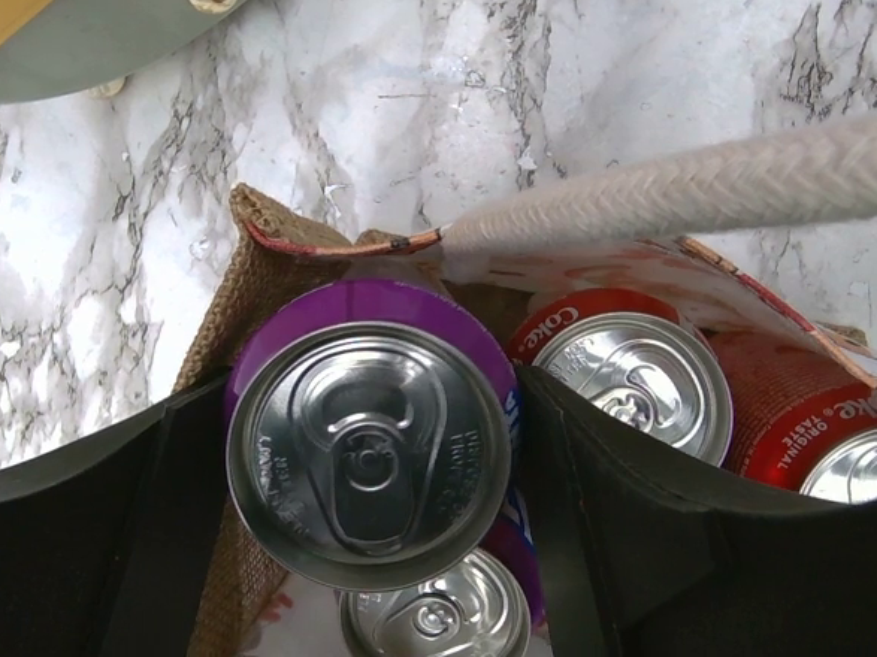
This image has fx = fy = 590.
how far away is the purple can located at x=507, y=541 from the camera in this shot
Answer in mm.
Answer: Approximately 153 mm.
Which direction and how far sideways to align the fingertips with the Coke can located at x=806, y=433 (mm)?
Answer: 112 mm to the right.
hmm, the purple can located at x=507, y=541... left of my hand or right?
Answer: Right.
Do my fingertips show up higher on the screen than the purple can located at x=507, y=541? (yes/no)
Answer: Yes.
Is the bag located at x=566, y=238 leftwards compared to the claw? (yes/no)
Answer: No.
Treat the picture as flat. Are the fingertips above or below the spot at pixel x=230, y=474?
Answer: Above.
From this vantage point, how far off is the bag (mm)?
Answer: Approximately 87 mm.
